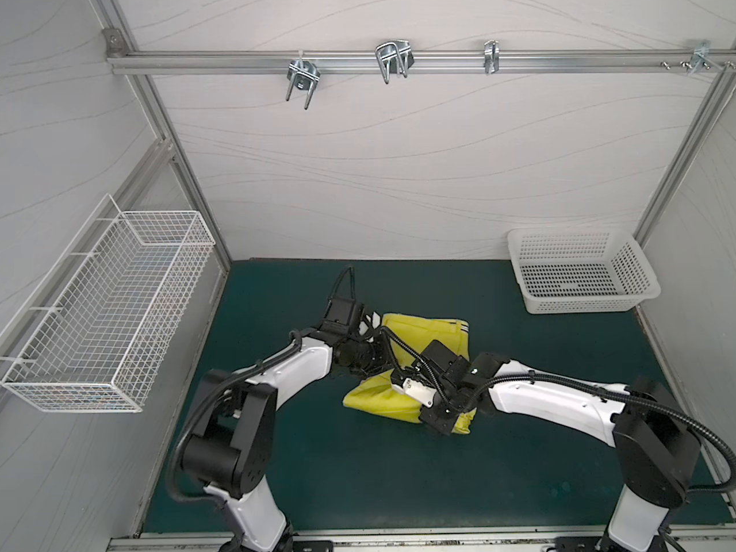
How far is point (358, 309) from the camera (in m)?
0.791
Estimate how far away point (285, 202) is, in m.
1.110
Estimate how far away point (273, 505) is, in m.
0.625
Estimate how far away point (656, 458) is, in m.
0.462
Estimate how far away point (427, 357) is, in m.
0.681
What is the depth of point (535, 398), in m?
0.554
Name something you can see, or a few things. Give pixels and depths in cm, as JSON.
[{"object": "white plastic perforated basket", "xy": [595, 269], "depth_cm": 122.0}]
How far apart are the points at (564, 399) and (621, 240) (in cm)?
81.3
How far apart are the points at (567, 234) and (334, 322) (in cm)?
75.9
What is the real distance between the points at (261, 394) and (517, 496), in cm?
58.0
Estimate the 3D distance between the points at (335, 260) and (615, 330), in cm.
79.7
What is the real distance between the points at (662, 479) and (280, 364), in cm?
47.7
